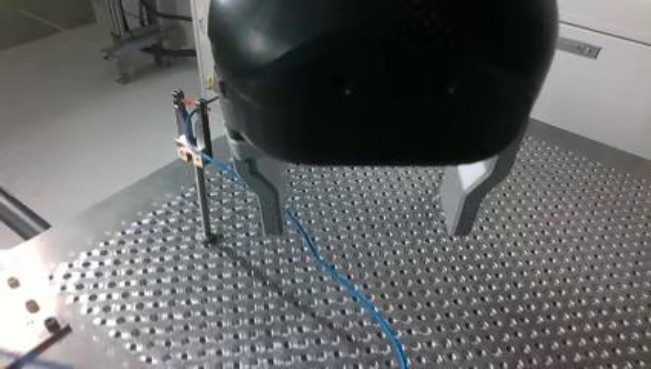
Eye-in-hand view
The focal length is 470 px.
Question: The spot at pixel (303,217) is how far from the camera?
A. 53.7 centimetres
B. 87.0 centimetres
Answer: A. 53.7 centimetres

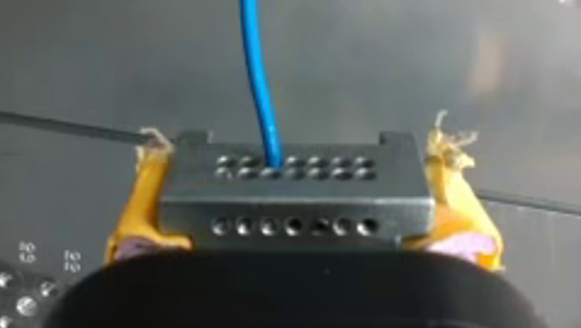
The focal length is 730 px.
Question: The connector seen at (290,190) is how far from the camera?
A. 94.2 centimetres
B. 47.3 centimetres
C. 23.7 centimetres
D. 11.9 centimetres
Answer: D. 11.9 centimetres

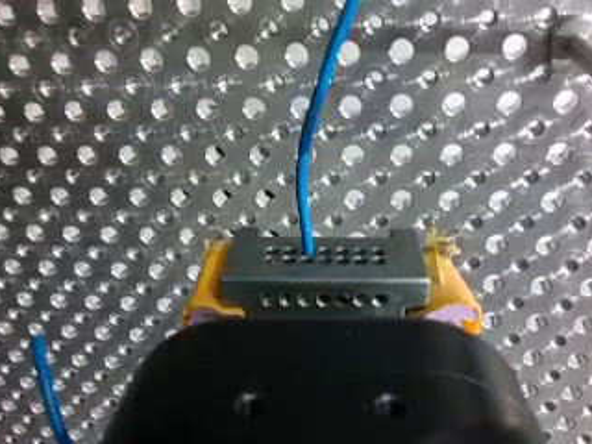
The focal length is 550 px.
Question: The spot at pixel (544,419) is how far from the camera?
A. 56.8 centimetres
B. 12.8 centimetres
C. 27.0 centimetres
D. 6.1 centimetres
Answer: C. 27.0 centimetres

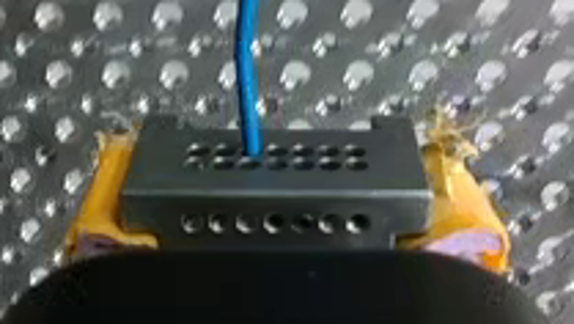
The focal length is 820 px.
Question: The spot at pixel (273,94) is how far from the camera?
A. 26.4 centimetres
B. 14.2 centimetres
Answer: A. 26.4 centimetres

